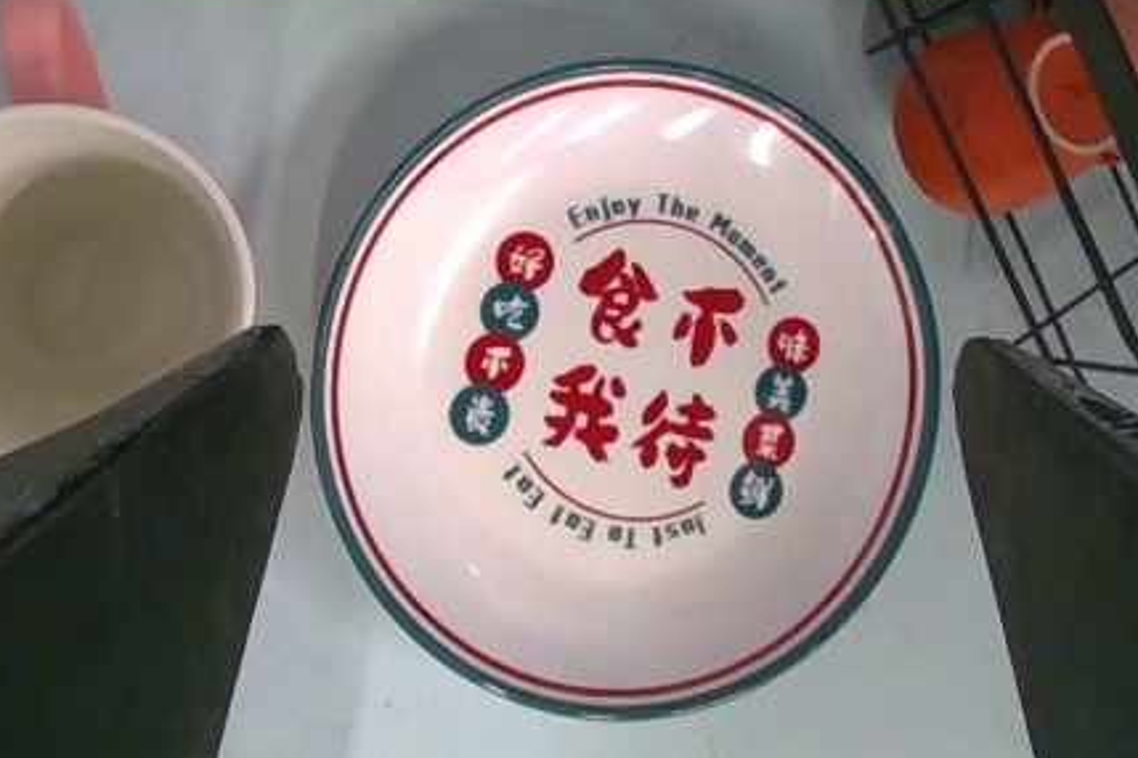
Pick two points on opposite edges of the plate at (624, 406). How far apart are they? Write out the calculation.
True size ≈ 19.8 cm
Opposite edges: (623, 62), (623, 716)
Apparent size = 716 - 62 = 654 px
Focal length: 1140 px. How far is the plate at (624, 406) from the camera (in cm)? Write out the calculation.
Distance from the camera = focal length * true size / apparent size = 1140 * 19.8 / 654 = 34.5 cm
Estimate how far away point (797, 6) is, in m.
0.41
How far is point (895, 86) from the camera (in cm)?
42.2
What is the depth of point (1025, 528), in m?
0.12
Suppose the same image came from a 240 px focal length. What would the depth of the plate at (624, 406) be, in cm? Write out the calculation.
Distance from the camera = focal length * true size / apparent size = 240 * 19.8 / 654 = 7.3 cm
